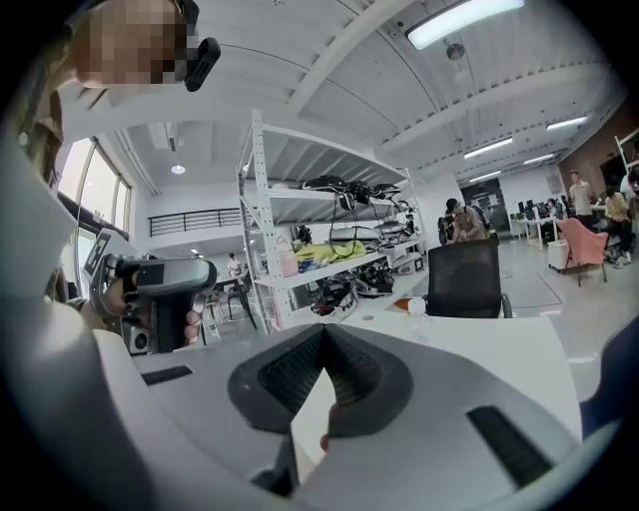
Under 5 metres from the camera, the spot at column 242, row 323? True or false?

True

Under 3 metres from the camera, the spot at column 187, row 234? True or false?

False

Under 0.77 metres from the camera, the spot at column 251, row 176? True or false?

False

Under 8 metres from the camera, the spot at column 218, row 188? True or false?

True

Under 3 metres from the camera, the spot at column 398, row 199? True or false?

True

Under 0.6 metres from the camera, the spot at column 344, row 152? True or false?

False

